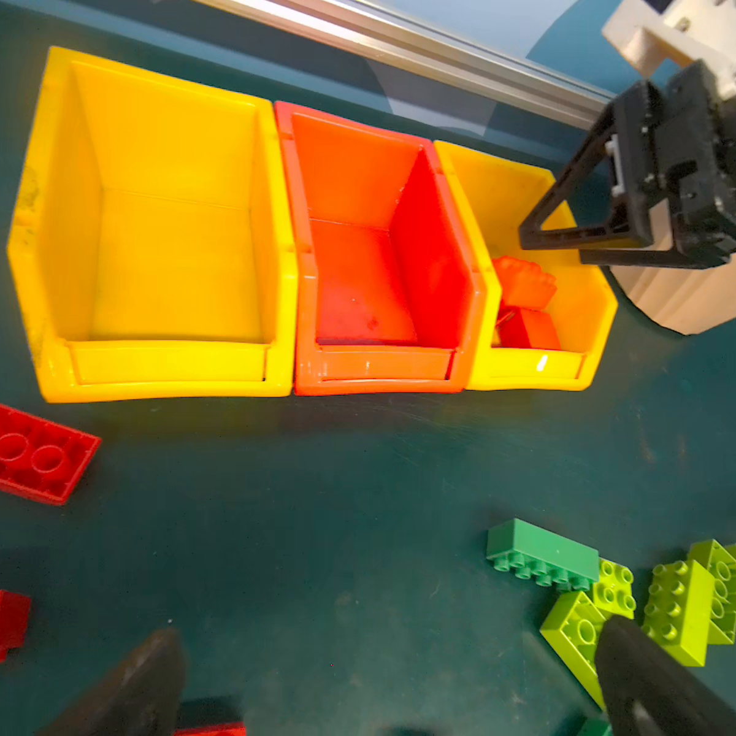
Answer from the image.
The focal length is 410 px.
Moving the small red plastic brick at (26, 456) over to the yellow bin at (153, 262) requires a horizontal shift in the frame to the right.
In image terms, the vertical direction the yellow bin at (153, 262) must move to reach the small red plastic brick at (26, 456) is down.
